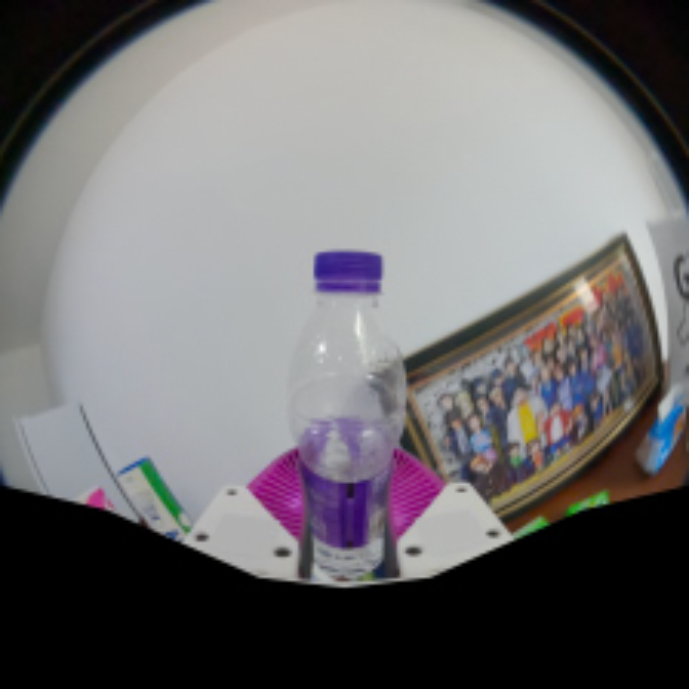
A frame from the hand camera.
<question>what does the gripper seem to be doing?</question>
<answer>holding or grasping a bottle</answer>
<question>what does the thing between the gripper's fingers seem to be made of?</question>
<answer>it looks like clear plastic.</answer>
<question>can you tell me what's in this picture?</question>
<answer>a clear bottle with a purple cap and label is between the white gripper fingers, with a framed group photo leaning against a pale wall and some other items around it.</answer>
<question>Is the spot at (x=204, y=499) at a shallower depth than the plain white wall @ (x=309, y=155)? (Y/N)</question>
<answer>N</answer>
